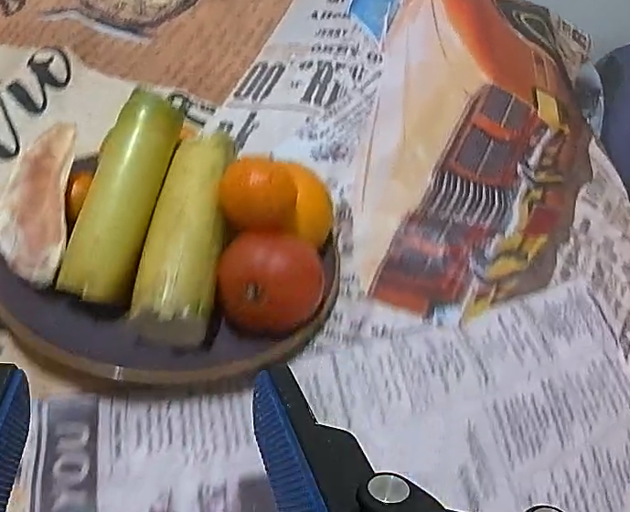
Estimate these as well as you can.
### I'm checking: point x=190, y=336 further than 500mm from the camera? Return JSON.
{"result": false}

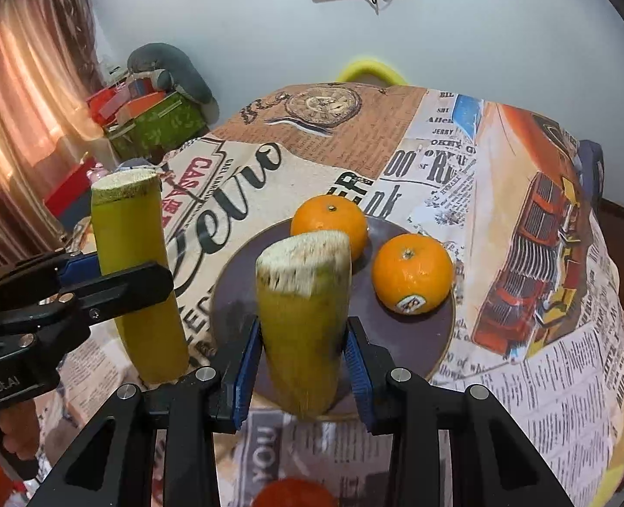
### I'm checking: point x=209, y=72 further than 700mm from the camera? Return JSON.
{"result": true}

